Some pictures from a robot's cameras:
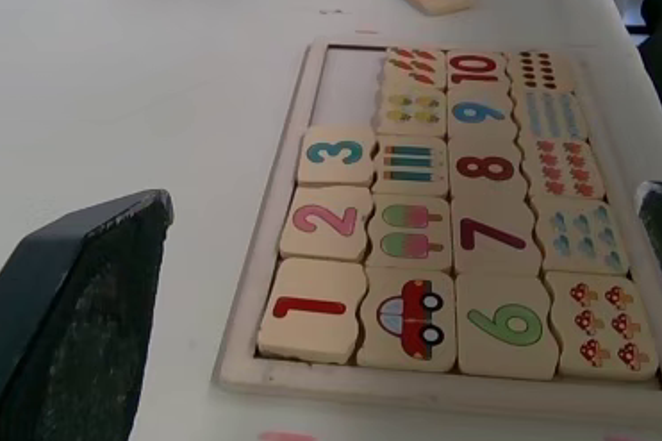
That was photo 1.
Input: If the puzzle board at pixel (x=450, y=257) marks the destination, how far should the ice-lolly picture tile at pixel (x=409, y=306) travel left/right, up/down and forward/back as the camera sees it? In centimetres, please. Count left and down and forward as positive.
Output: -1.5, -1.2, 1.7
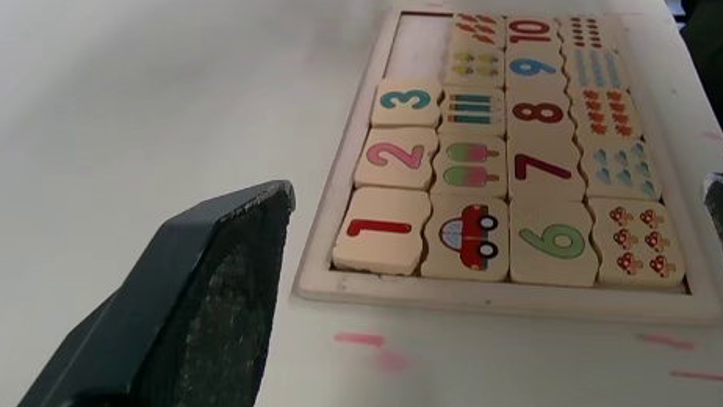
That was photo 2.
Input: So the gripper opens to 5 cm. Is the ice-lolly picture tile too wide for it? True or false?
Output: False
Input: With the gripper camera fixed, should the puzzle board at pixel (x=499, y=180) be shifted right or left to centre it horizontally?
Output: left
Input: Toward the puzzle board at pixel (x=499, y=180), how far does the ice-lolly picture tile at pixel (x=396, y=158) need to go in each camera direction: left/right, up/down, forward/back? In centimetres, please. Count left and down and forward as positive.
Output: -3.9, 0.8, -0.9
